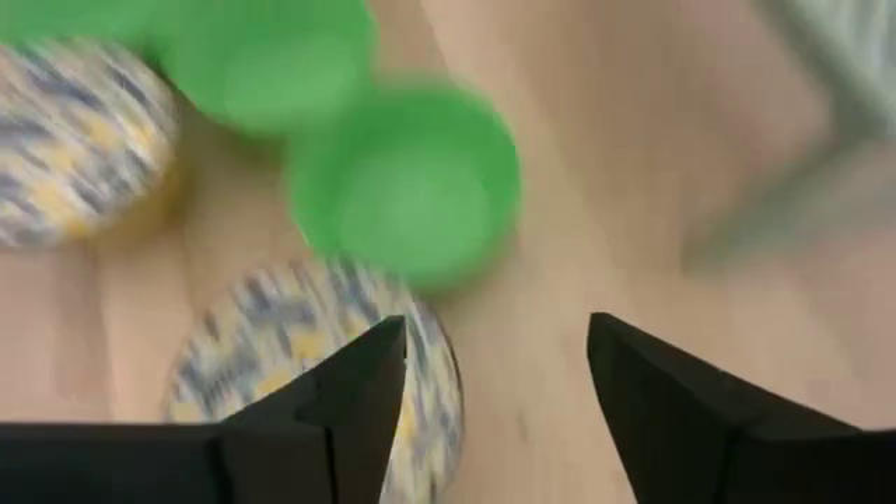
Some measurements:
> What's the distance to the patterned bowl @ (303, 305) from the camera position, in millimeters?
201 mm
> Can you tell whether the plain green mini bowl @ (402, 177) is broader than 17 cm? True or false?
false
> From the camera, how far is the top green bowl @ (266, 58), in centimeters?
29.6 cm
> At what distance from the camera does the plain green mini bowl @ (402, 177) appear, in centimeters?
26.0 cm
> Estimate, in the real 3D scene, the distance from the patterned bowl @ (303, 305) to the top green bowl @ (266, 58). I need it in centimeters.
18.8 cm
